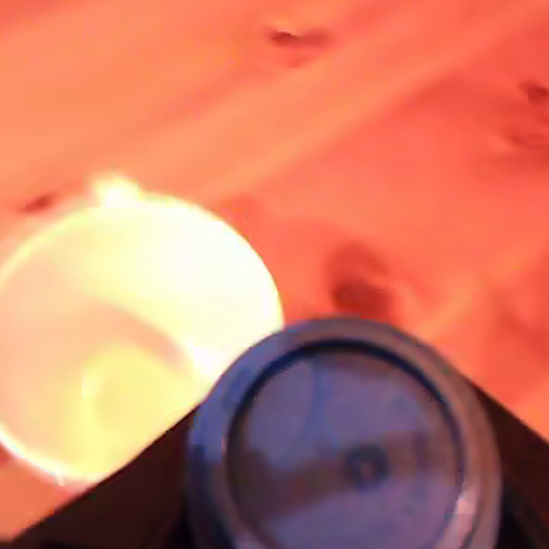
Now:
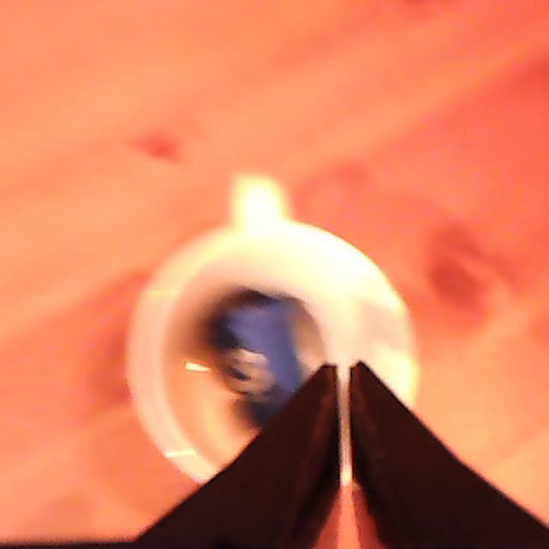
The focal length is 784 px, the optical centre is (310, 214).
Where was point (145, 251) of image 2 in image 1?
hidden
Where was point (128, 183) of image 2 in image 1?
[3, 240]
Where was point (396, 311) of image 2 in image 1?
[255, 265]
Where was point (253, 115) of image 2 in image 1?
[136, 165]
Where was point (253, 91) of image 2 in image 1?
[135, 144]
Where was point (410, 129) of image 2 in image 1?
[298, 161]
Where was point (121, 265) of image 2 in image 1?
out of view
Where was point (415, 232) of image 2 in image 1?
[312, 253]
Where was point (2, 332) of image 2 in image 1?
out of view
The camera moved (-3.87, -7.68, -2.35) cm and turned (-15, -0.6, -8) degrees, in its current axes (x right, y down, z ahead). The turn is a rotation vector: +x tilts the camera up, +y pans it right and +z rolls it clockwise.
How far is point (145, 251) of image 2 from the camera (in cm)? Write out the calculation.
Same point in image 1: hidden, so can't triangulate
Estimated depth: about 32.9 cm
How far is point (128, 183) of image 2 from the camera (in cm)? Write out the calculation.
Same point in image 1: (3, 240)
Lens distortion: small
With the camera's turn undone = (3, 240) rotated by (15, 0.6, 8) degrees = (16, -12)
Disparity in y = -12 - 183 = -195 px
Pixels from centre = -12 - 214 = -226 px
Depth = (focal length * move down - pixels from centre * move ahead) / disparity = (784 * (-7.68) - (-226) * (-2.35)) / (-195) = (-6021.12 - 531.1) / (-195) = -6552.22 / (-195) = 33.6 cm
